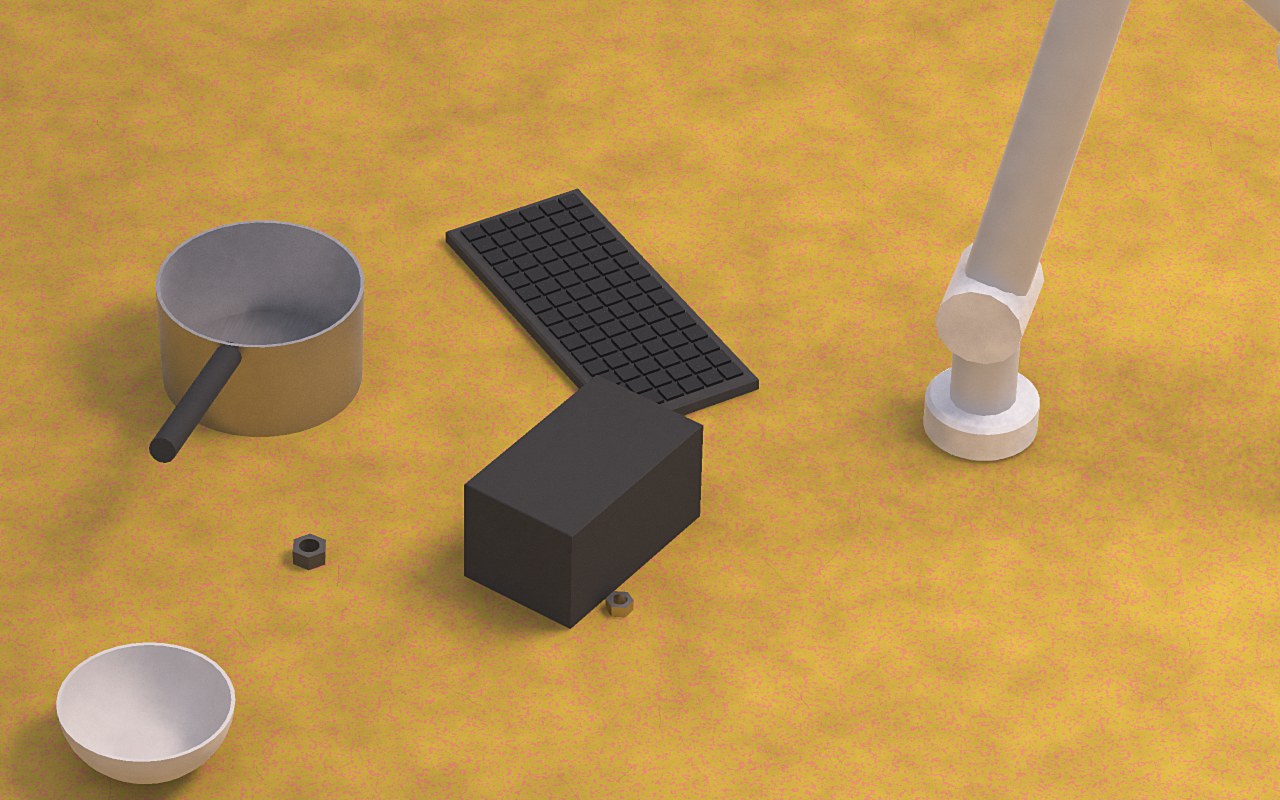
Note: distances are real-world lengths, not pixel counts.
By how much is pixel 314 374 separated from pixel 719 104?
0.57m

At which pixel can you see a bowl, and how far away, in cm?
(146, 711), 425.1 cm

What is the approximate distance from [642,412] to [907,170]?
0.52 meters

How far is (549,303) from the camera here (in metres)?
4.65

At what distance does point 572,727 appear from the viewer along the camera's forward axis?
425.8 centimetres

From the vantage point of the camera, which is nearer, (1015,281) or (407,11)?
(1015,281)

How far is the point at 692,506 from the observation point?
4.44 metres

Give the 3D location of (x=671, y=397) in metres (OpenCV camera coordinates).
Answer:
(0.026, -0.002, 4.549)

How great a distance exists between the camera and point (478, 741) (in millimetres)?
4243

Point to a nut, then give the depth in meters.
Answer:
[309, 551], 4.413 meters

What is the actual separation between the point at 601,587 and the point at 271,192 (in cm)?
60.6

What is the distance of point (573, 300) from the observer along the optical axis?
4652 millimetres

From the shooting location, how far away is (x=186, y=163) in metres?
4.82

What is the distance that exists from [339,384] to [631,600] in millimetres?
339

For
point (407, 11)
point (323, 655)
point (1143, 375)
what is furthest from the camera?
point (407, 11)

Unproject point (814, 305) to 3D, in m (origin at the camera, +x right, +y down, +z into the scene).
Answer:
(0.147, -0.080, 4.677)

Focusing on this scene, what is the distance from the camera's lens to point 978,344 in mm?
4451

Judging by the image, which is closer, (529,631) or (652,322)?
(529,631)

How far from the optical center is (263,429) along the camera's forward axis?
4.52 m
